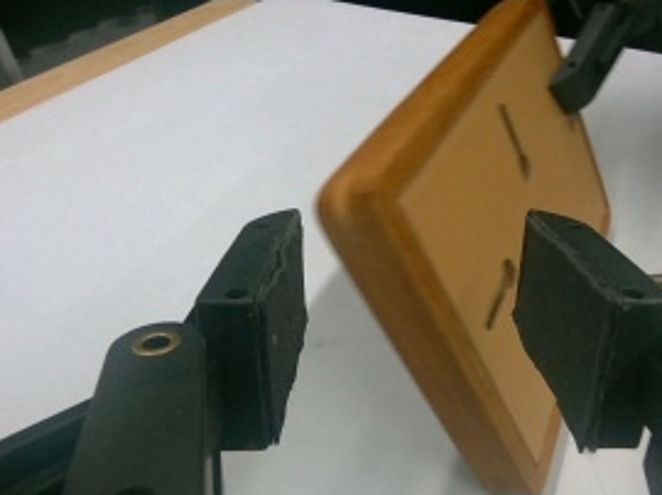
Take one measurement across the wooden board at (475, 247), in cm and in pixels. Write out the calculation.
Physical span ≈ 13.3 cm
Opposite edges: (422, 81), (548, 471)
Apparent span = sqrt((548 - 422)^2 + (471 - 81)^2) = 410 px
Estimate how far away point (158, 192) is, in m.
0.309
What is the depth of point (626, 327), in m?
0.076
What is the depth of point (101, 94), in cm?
40.0
